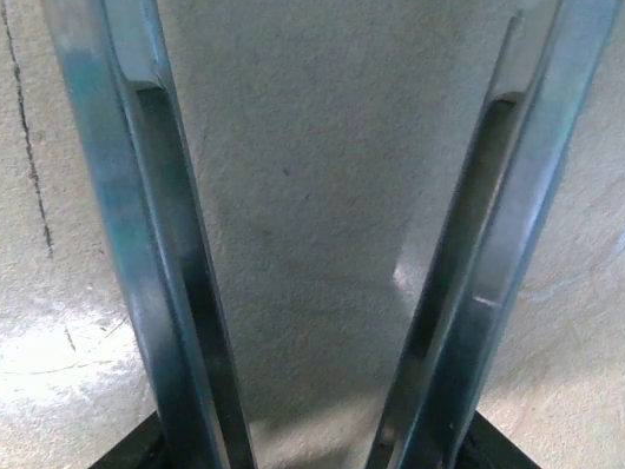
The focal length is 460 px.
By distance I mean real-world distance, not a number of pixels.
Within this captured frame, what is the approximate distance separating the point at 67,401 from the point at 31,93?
59 mm

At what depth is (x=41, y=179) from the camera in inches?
3.12

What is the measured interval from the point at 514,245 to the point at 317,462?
7.0cm

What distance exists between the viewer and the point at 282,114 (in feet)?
0.27

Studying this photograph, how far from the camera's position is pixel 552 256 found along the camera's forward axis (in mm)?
96

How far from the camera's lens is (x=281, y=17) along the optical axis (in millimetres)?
76

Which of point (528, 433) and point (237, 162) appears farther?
point (528, 433)

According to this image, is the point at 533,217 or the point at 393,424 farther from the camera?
the point at 393,424

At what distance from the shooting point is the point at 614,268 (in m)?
0.10

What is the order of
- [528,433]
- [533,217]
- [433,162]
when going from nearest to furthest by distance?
1. [533,217]
2. [433,162]
3. [528,433]

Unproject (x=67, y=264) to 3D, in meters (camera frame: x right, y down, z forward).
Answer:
(-0.045, 0.006, 0.084)

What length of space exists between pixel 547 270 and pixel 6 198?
105 mm

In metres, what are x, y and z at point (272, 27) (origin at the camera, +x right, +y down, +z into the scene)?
(-0.007, -0.034, 0.077)

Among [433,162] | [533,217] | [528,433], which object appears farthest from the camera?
[528,433]

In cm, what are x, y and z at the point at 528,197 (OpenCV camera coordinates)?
(3.0, -0.5, 6.3)

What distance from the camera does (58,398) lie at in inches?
3.60

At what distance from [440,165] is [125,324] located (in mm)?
67

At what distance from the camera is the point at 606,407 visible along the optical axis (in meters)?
0.11

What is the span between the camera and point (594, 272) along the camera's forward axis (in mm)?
98

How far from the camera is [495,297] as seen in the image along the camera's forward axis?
65 mm

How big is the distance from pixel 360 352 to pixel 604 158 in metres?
0.06

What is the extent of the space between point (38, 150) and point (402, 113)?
0.207 ft
